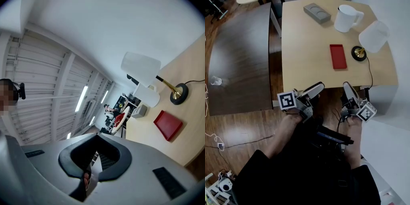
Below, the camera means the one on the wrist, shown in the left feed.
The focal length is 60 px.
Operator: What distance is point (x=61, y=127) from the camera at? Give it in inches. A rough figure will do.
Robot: 127 in.
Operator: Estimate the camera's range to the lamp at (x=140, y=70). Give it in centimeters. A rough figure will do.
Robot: 26 cm.
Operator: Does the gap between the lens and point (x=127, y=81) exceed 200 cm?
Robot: Yes.
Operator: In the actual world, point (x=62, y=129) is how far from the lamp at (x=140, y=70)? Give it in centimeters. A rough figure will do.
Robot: 482 cm.
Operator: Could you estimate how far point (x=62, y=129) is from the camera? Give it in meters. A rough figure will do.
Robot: 3.45 m.
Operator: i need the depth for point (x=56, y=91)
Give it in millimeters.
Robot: 1750 mm.
